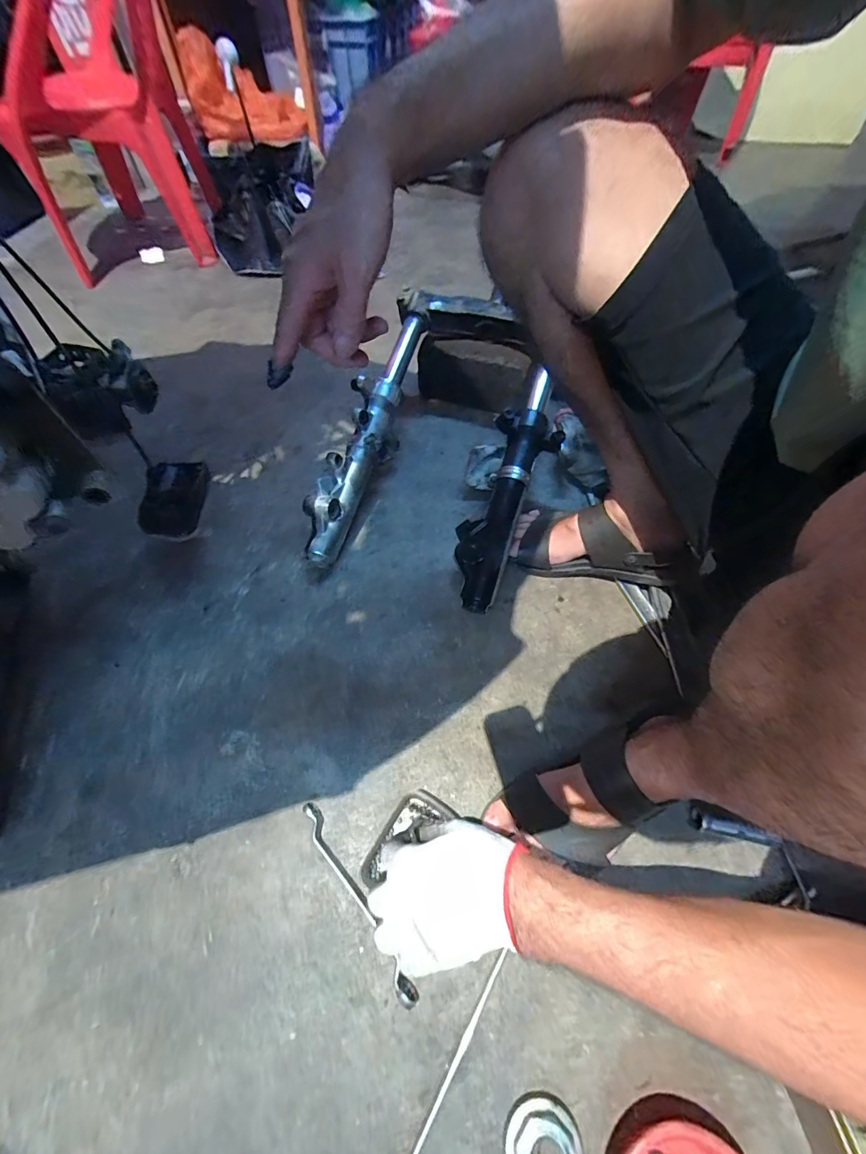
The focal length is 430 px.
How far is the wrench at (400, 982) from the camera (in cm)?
42.0
